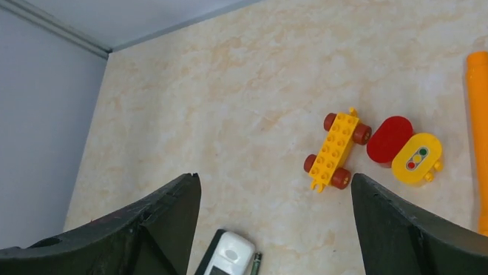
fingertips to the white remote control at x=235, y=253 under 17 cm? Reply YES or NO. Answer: NO
